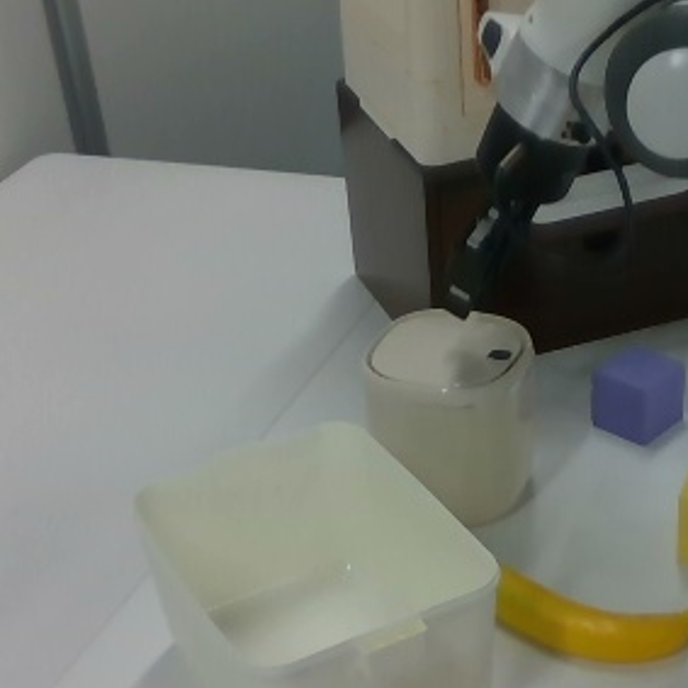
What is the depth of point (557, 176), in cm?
105.2
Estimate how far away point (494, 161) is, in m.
1.05
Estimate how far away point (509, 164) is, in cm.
104.8
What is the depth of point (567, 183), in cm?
106.4
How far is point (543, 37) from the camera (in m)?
0.98
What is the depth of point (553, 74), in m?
0.99
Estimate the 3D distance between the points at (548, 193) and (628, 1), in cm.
15.5
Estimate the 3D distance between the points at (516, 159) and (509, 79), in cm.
5.5
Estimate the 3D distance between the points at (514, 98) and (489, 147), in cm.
4.9
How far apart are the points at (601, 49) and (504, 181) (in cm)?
12.1
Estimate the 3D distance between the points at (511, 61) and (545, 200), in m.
0.10
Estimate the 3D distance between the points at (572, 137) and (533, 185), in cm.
4.9
